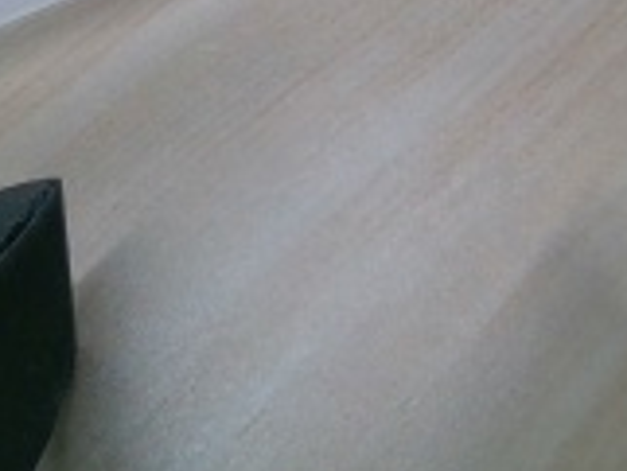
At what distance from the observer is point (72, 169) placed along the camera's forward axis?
114 mm

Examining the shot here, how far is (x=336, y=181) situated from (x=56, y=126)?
40 mm

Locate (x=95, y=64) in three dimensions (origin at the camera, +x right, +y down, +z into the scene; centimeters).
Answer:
(-3.2, -2.5, 12.2)

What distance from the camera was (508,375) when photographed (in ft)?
0.341

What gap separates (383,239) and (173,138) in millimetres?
33

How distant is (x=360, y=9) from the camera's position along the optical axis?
0.420 feet

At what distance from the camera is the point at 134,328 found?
0.105 meters

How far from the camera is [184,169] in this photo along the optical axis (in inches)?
4.52

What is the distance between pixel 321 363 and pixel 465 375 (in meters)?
0.017

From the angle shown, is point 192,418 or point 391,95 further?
point 391,95

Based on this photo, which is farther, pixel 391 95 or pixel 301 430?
pixel 391 95

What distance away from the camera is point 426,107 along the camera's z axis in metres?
0.120

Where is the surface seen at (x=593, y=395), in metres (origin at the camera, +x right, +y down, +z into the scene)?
(0.033, 0.019, 0.103)

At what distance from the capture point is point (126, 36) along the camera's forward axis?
0.125m

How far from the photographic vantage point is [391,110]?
0.394 feet

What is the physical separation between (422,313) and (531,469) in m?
0.022

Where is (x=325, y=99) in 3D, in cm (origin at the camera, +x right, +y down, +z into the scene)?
(0.2, -2.0, 12.1)

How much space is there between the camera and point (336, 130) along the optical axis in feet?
0.388

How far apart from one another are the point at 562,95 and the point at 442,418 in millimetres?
51
